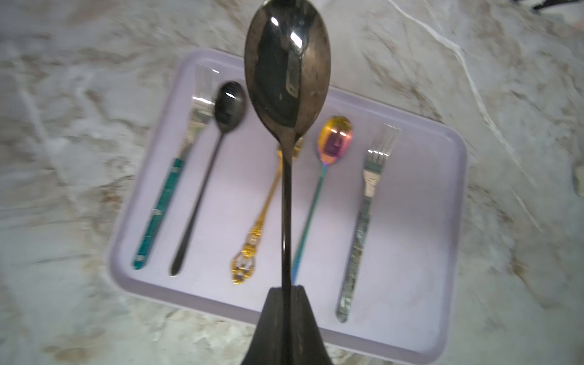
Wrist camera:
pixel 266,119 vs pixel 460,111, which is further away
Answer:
Pixel 460,111
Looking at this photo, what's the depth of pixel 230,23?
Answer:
About 270 mm
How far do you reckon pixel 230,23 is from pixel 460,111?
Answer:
About 336 mm
